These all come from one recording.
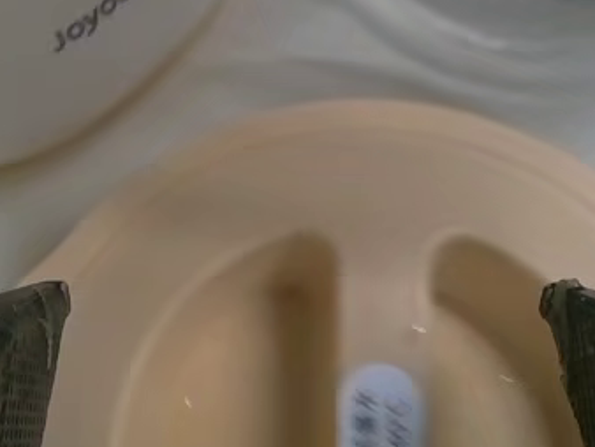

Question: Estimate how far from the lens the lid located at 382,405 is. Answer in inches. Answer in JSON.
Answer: {"estimate_in": 4.3}

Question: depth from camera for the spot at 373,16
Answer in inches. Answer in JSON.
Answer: {"estimate_in": 6.6}

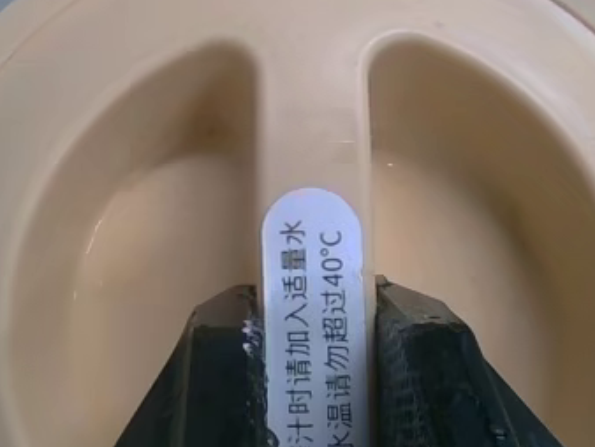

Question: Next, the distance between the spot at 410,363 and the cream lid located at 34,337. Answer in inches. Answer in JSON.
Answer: {"estimate_in": 2.3}

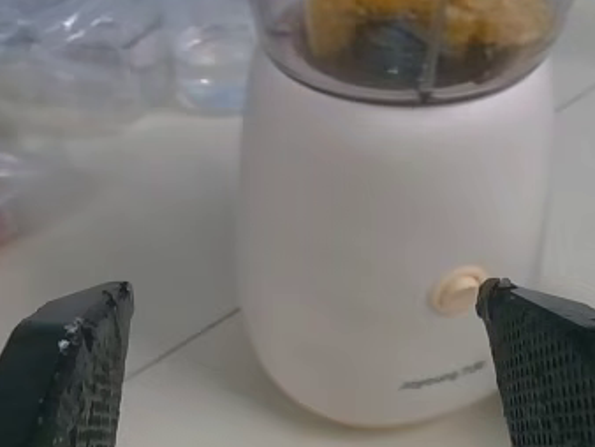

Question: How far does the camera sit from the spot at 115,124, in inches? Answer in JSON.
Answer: {"estimate_in": 19.5}

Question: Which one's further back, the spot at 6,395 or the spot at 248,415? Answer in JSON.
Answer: {"estimate": "spot at 248,415"}

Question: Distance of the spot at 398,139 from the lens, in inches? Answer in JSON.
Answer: {"estimate_in": 9.0}

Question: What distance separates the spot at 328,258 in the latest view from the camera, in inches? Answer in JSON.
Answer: {"estimate_in": 10.3}

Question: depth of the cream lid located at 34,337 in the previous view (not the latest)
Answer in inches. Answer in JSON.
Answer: {"estimate_in": 4.0}

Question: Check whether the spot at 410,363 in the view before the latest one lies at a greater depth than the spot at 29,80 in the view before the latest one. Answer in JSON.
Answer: {"estimate": false}

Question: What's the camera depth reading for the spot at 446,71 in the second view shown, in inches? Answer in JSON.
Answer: {"estimate_in": 4.5}

